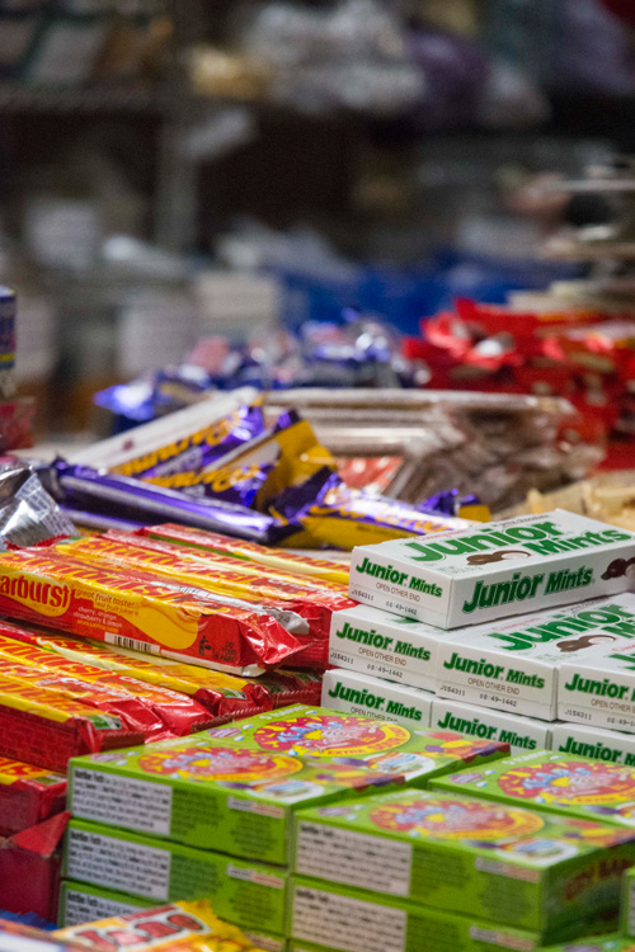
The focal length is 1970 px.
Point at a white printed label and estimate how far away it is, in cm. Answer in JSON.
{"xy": [353, 858], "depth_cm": 74.5}
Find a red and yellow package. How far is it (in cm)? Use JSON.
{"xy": [224, 584], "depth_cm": 95.5}
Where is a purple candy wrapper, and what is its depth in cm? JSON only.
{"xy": [155, 503], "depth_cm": 107.9}
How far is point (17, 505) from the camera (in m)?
1.01
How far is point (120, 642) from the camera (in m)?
0.92
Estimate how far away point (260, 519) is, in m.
1.06
